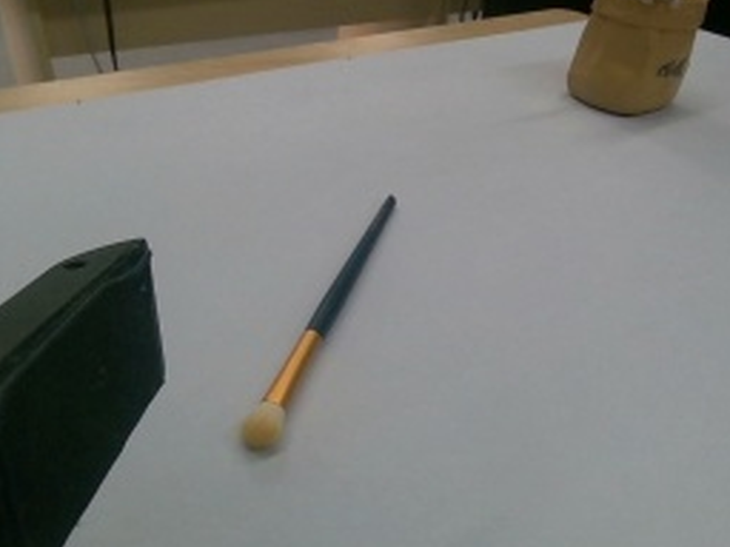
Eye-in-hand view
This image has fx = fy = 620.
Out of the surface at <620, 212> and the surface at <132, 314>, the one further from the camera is the surface at <620, 212>.
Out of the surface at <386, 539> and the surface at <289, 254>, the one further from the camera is the surface at <289, 254>.
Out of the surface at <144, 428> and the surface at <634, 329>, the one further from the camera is the surface at <634, 329>.
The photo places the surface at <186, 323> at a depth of 229 mm.
